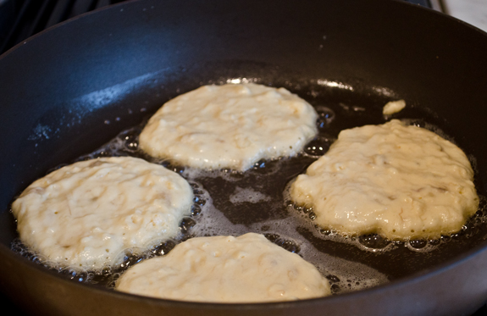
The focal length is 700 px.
- Estimate, in the real 3D scene, the distance from the pancake located at (225,272) to pixel (315,211). Measure in centimetres. Reply in plain English.
- 6.8 cm or so.
- Between pixel (444,169) and pixel (50,232), what's the distance in centimetres? Reply in plain English.
- Around 20.2 cm, point to point.
- Estimate the distance between the camera and the pancake located at (225,272). Measure in centimetres. Reply in plain English.
- Estimated at 31.1 cm.
- Tell me the distance from the viewpoint to pixel (103,179). Measure in centimetres. Reply in plain English.
- Somewhere near 36.7 cm.
